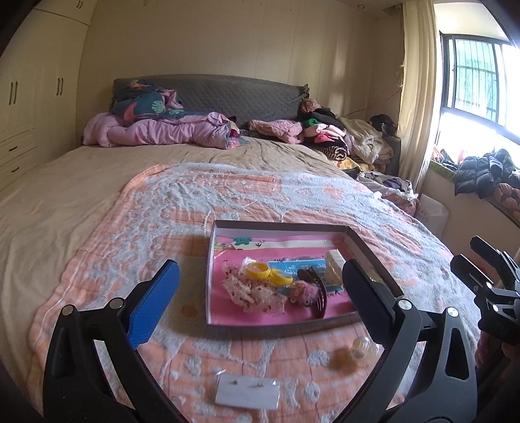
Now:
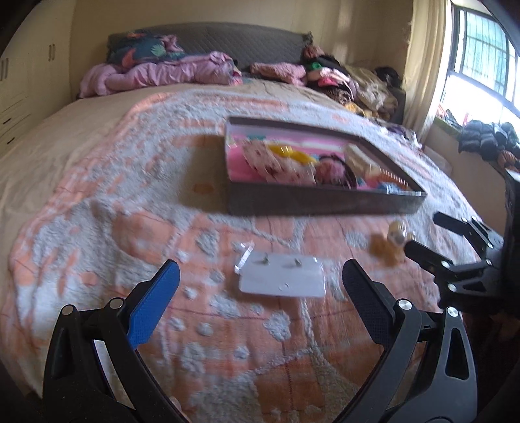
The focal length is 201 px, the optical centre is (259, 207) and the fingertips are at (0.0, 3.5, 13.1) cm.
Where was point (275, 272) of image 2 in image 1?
[242, 390]
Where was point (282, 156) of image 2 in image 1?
[258, 282]
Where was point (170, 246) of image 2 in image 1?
[165, 367]
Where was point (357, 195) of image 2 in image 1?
[325, 320]
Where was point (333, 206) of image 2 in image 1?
[300, 331]
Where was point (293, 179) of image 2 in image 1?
[265, 309]
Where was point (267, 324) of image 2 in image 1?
[235, 420]
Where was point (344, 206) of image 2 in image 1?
[311, 328]
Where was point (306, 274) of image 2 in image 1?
[265, 394]
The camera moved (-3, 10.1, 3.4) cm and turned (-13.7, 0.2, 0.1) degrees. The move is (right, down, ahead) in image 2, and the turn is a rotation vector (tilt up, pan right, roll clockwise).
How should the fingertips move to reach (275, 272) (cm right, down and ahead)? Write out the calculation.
Same point in image 1: (242, 390)
Lens distortion: too large to triangulate
Depth by eye ~ 14.7 cm
Right of the camera ~ 1.2 cm
Down from the camera ~ 5.0 cm
From the fingertips = (right, down, depth) - fingertips = (1.2, 5.0, 14.7) - (0.0, 3.5, 13.1) = (1.2, 1.5, 1.6) cm
Is that point where the fingertips would close? no
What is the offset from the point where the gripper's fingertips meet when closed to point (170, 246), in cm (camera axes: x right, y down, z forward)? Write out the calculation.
Same point in image 1: (165, 367)
Lens distortion: too large to triangulate
Depth by eye ~ 14.8 cm
Right of the camera ~ -7.1 cm
Down from the camera ~ 3.2 cm
From the fingertips = (right, down, depth) - fingertips = (-7.1, 3.2, 14.8) - (0.0, 3.5, 13.1) = (-7.1, -0.3, 1.7) cm
Is that point where the fingertips would close? no
